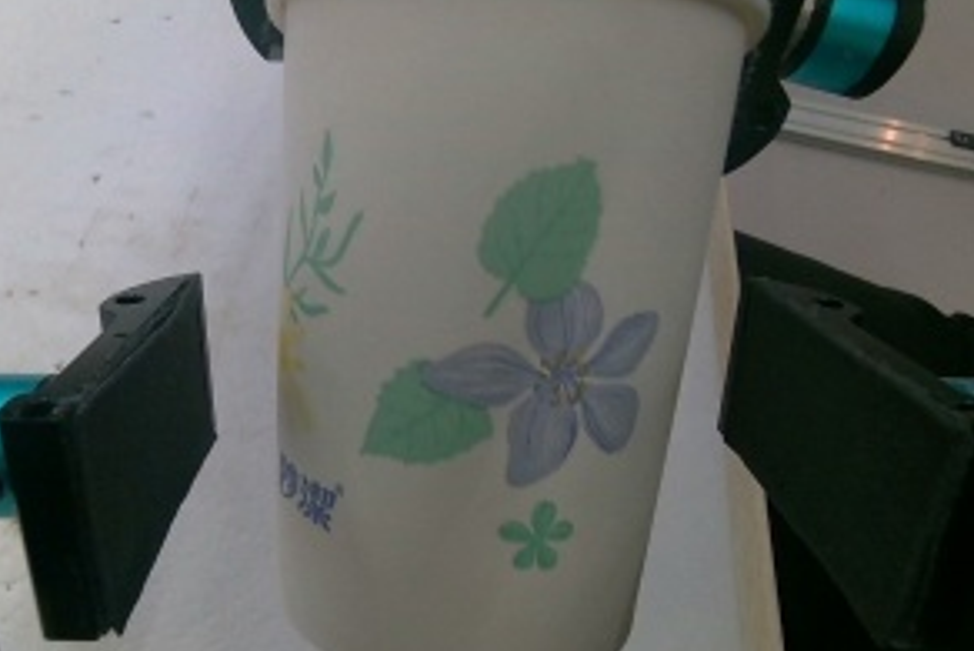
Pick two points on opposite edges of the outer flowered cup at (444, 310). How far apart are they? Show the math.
Actual size ≈ 4.8 cm
Edge pixels: (285, 310), (692, 310)
Apparent size = 692 − 285 = 407 px
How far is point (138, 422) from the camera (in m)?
0.082
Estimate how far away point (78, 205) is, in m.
0.229
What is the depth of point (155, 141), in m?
0.246
